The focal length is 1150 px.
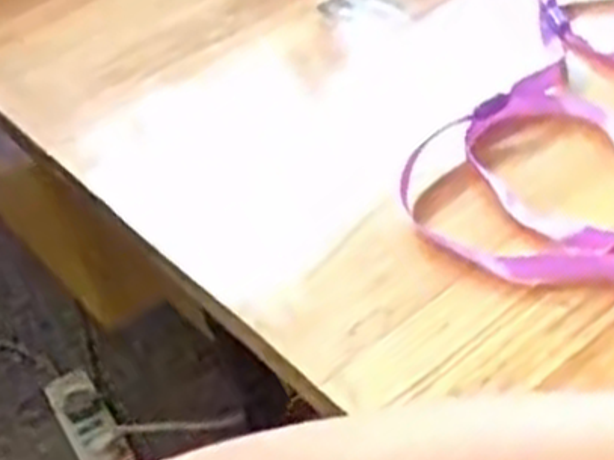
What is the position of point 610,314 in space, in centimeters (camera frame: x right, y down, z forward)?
(10.5, 2.9, 39.1)

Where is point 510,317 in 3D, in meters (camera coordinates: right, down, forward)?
(0.072, 0.031, 0.403)

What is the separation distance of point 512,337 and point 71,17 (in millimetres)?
395

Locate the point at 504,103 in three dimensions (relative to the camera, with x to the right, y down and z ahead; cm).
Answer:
(8.3, -5.4, 48.1)

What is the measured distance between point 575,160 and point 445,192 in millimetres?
55

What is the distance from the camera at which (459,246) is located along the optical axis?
1.387 ft

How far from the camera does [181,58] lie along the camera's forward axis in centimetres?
63.5

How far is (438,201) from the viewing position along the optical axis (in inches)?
17.82

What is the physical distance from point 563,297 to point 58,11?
39.3 cm

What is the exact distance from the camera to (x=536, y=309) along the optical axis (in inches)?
15.74

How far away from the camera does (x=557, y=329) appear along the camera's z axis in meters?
0.392

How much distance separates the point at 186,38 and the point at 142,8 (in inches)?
2.84

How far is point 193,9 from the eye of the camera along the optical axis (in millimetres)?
659

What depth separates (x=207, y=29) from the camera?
645 mm

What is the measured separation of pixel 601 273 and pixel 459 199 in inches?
2.64

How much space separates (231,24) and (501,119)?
20.6cm

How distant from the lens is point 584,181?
44.6cm

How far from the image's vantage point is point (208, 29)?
2.113 ft
